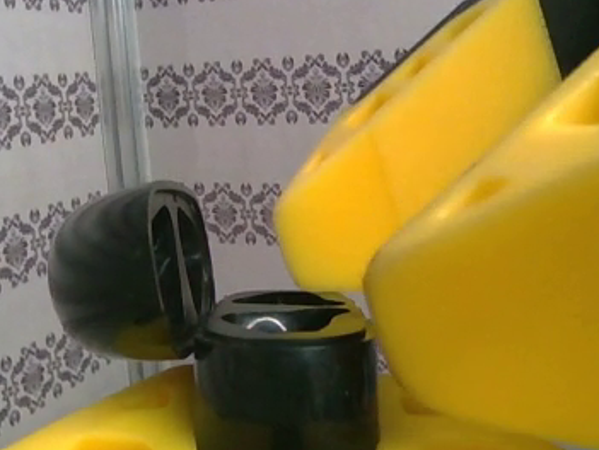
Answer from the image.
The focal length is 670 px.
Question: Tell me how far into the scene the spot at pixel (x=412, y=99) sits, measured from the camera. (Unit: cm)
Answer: about 10.8 cm

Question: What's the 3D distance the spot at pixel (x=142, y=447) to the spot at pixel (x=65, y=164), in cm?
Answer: about 68.3 cm

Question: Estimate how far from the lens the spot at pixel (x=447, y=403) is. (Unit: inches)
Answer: about 2.5 in

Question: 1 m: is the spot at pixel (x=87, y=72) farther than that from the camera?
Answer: no

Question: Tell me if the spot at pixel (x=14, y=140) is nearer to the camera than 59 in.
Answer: yes

